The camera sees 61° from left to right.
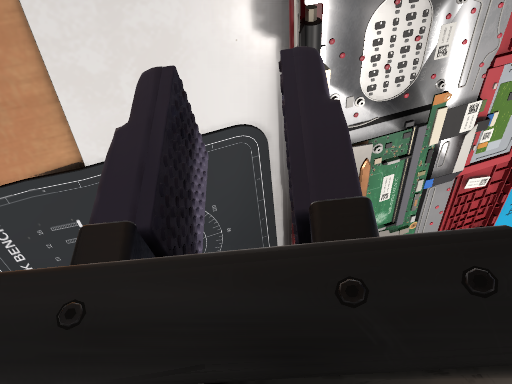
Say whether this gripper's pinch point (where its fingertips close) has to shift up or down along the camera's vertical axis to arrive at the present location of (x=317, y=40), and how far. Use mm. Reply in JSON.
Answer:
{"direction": "up", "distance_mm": 52}

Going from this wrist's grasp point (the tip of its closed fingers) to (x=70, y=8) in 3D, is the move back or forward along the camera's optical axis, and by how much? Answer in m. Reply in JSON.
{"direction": "forward", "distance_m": 0.062}

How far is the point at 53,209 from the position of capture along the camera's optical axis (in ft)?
0.84

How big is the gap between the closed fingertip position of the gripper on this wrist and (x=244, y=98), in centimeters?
12.5

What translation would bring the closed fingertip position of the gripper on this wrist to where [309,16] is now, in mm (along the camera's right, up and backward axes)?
(31, 62, -84)

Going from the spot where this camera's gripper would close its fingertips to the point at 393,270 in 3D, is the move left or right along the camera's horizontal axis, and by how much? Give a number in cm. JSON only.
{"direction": "right", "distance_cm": 2.5}

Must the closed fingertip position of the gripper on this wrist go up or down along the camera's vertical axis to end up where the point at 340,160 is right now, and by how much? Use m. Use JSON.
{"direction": "down", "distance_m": 0.018}

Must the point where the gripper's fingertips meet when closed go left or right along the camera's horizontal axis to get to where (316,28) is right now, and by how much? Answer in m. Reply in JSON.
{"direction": "right", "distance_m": 0.035}

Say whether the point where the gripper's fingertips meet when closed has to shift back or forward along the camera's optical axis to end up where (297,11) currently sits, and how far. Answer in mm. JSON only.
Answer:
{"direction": "forward", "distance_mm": 69}

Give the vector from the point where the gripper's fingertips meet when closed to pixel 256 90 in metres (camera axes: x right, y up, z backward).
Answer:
(0.005, 0.034, -0.121)

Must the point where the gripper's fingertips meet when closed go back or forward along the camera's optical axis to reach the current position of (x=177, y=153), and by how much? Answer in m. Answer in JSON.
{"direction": "back", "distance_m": 0.020}

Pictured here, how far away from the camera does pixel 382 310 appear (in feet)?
0.20

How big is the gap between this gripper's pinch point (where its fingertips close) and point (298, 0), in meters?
0.10

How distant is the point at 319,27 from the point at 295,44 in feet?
0.07

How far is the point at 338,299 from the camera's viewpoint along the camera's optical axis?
6.2cm

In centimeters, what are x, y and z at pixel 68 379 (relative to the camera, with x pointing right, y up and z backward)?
(-2.7, -2.7, -6.1)

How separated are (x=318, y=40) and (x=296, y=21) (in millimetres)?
25

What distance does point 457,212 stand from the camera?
396 mm

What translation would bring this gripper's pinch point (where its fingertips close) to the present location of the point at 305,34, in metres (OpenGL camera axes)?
(0.030, 0.055, -0.089)
